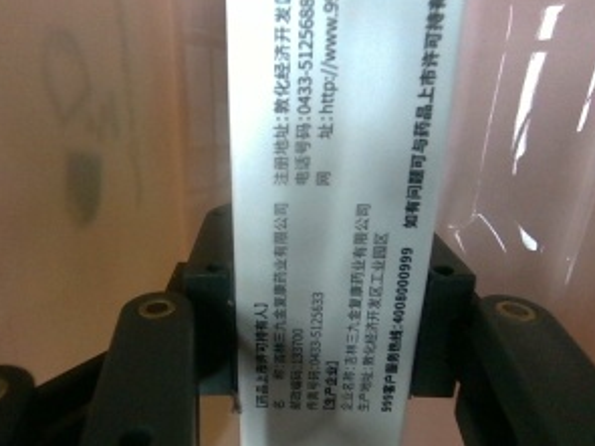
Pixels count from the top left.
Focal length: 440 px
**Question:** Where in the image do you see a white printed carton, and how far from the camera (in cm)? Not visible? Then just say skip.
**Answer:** [333, 180], 6.7 cm

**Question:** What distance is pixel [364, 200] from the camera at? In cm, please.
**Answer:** Pixel [364, 200] has a depth from the camera of 6.8 cm.

